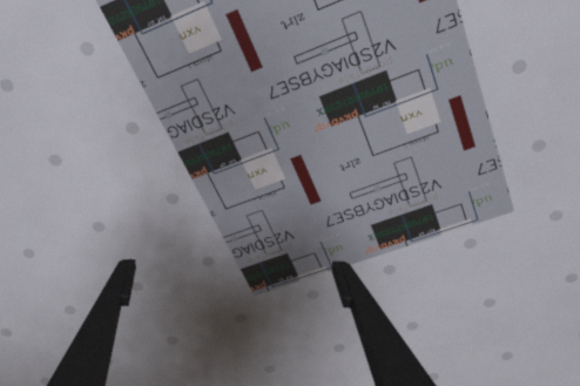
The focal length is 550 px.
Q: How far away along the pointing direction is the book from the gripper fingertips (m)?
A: 0.096 m.
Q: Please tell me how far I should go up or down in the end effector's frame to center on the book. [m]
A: Up 0.045 m.
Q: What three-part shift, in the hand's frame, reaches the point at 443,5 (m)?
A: Right 0.095 m, up 0.067 m, forward 0.093 m.
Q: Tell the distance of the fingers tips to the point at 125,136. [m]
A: 0.122 m.
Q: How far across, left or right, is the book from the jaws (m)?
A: Right 0.035 m.
